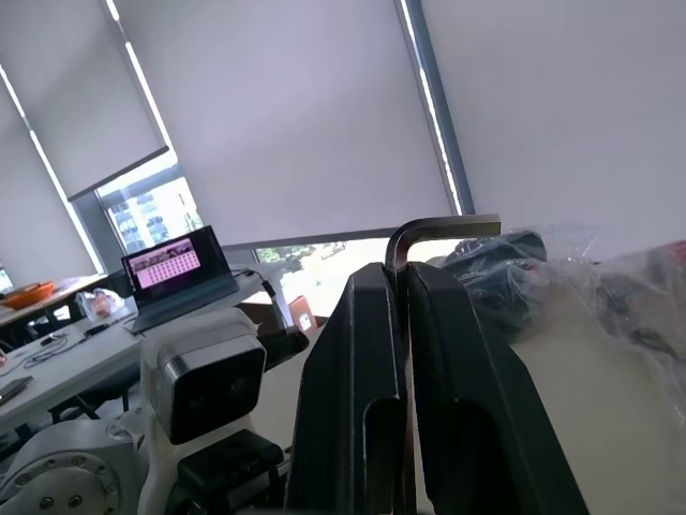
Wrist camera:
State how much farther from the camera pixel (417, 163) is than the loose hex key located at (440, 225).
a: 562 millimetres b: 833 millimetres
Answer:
b
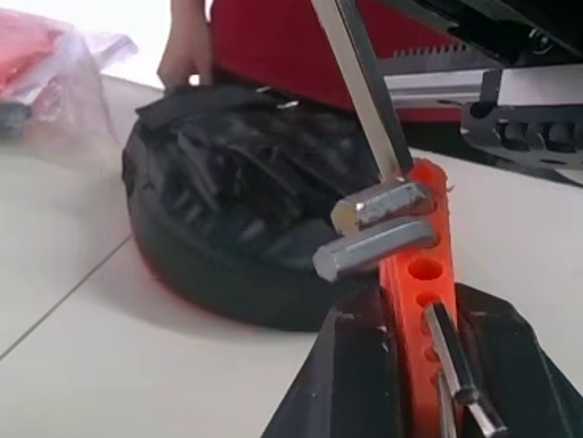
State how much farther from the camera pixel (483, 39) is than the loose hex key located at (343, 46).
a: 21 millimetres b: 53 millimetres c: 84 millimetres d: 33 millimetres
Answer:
d
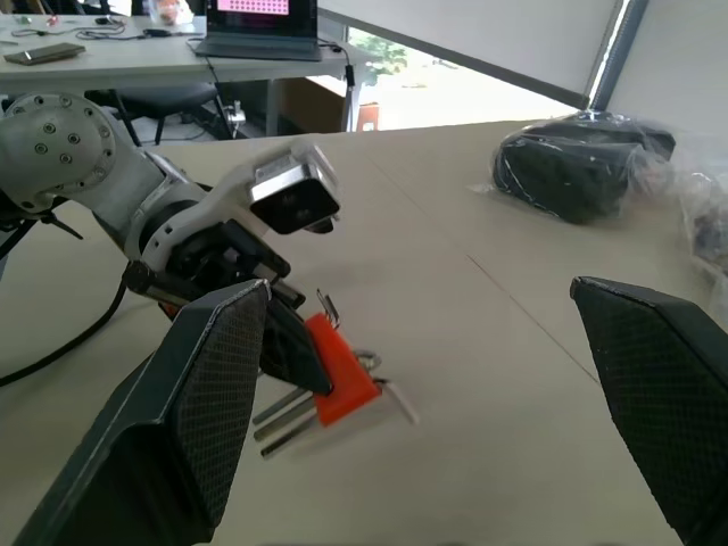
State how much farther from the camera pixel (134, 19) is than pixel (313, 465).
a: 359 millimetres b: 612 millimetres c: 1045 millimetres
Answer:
c
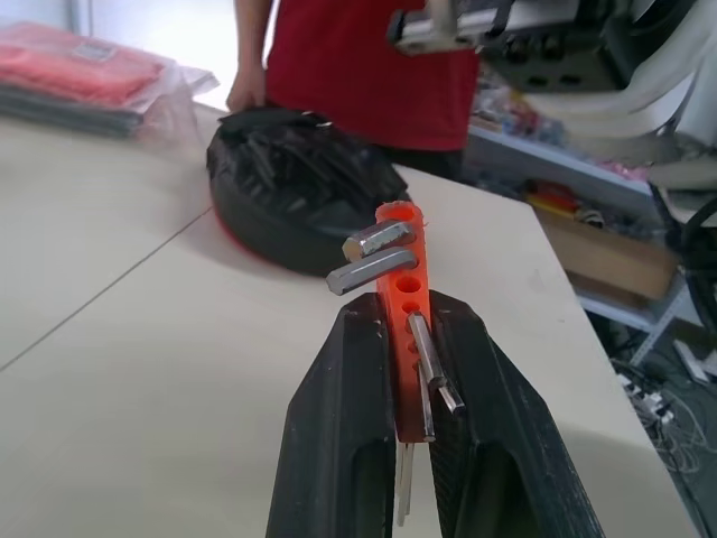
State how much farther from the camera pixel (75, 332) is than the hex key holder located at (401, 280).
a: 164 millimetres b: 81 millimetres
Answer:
a
